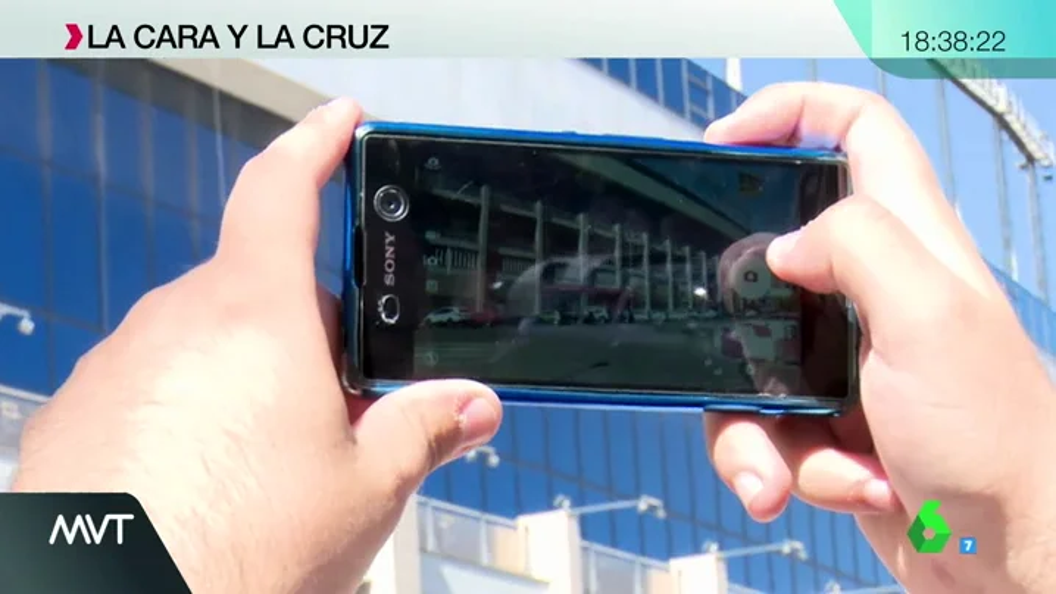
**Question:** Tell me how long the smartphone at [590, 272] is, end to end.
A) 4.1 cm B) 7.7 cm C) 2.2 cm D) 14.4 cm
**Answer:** D

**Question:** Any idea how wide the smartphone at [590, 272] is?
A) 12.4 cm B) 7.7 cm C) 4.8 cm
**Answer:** B

